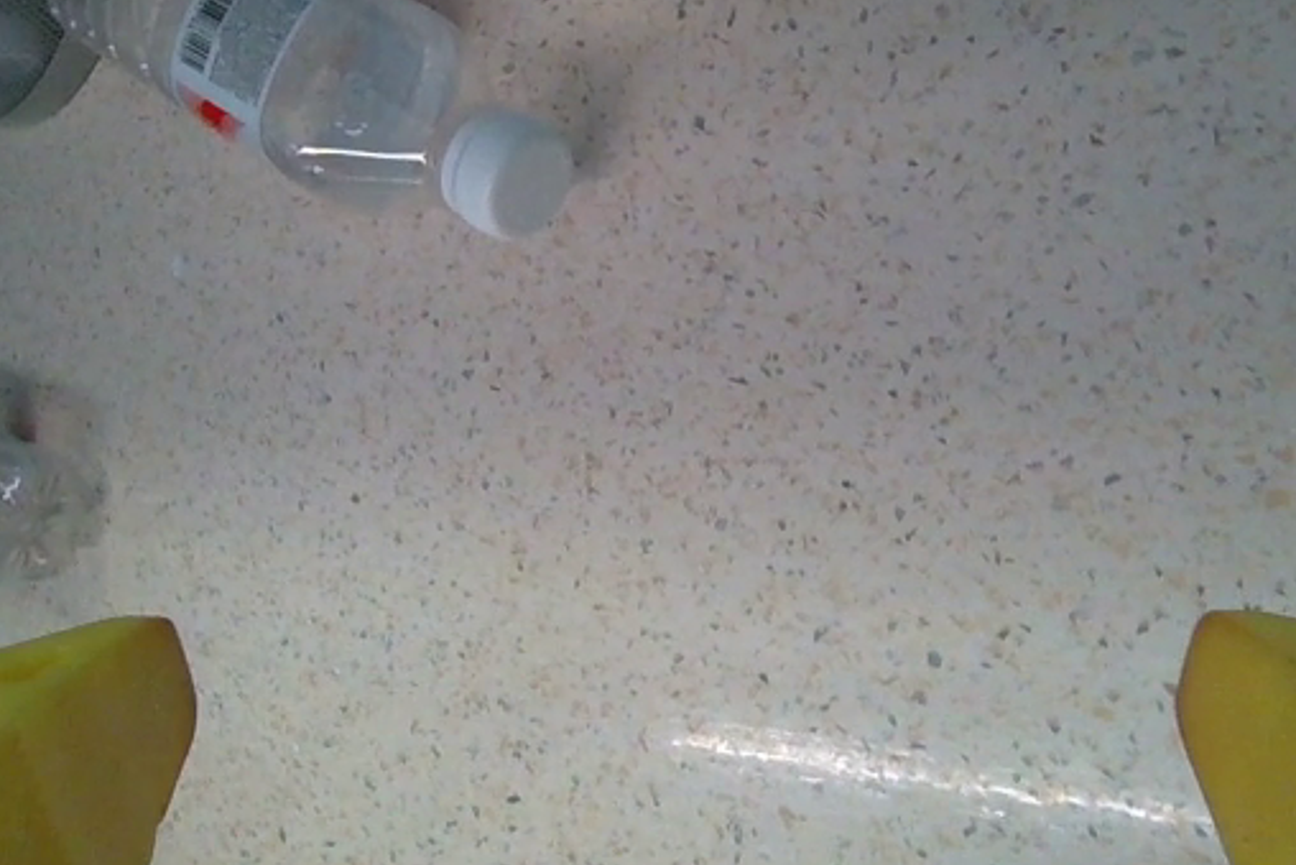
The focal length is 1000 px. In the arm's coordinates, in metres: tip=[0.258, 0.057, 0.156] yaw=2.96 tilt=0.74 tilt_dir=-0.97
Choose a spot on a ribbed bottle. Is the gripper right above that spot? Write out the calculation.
Ribbed bottle: at (320, 85)
Spot straight below the gripper: (1051, 475)
Offset right in the image ≈ -0.168 m
Offset up in the image ≈ 0.098 m
Image right, in the arm's axes = (cos(yaw), sin(yaw)) = (cos(2.96), sin(2.96)) = (-0.984, 0.181)
Image up, in the arm's axes = (-sin(yaw), cos(yaw)) = (-0.181, -0.984)
Move = offset right × image right + offset up × image up = -0.168 × (-0.984, 0.181) + 0.098 × (-0.181, -0.984) = (0.148, -0.127) m
Goal = tip + move = (0.258, 0.057) + (0.148, -0.127) = (0.406, -0.070) m
Distance to move = √(0.148² + (-0.127)²) = 0.195 m
Lined up (within 0.02 m)? 0.195 ≥ 0.02, so no
